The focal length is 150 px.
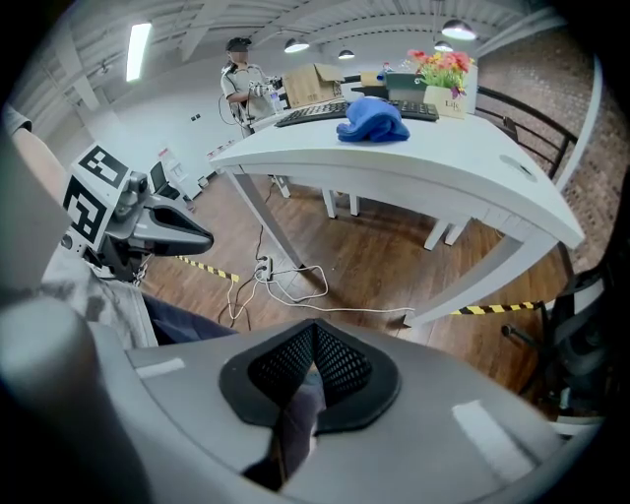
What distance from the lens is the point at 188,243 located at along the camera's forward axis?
0.489ft

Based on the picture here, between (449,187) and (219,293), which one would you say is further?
(219,293)

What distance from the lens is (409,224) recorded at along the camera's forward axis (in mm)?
958

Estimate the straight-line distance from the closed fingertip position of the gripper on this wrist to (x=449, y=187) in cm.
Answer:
20.3

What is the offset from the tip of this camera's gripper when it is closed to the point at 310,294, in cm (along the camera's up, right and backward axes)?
(-22.2, -2.8, -75.1)

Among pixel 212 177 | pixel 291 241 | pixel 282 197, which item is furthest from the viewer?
pixel 212 177

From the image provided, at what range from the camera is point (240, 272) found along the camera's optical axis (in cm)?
108.9

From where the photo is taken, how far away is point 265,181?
1882 mm

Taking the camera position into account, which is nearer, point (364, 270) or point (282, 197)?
point (364, 270)

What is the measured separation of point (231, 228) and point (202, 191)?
1.991 metres

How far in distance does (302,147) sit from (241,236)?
133.7 centimetres

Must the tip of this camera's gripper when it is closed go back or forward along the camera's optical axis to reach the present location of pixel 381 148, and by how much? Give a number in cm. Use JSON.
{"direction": "forward", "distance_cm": 3.9}

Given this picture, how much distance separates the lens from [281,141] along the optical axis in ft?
0.842

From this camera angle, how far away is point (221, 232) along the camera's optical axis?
146.0 centimetres

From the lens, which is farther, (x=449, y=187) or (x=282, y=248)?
(x=282, y=248)

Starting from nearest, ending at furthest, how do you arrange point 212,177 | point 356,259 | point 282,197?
1. point 356,259
2. point 282,197
3. point 212,177

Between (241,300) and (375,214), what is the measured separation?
1.173m

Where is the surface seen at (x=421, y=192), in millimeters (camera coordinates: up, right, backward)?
(74, 139, -166)

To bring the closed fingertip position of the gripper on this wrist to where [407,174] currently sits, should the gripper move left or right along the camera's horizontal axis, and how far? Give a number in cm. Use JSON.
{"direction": "right", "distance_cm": 11.3}

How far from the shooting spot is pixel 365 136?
16.3cm

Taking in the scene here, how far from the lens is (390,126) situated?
0.134 metres

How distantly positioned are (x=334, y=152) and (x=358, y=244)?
0.847 metres

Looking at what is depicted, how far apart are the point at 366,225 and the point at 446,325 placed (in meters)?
0.795

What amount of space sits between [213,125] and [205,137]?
32.3 cm

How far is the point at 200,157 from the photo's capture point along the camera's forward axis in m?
2.308

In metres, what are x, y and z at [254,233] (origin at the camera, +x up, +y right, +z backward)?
(0.137, -0.573, -1.310)

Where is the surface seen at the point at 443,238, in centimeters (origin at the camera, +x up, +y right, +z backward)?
(6.7, 86.3, -82.8)
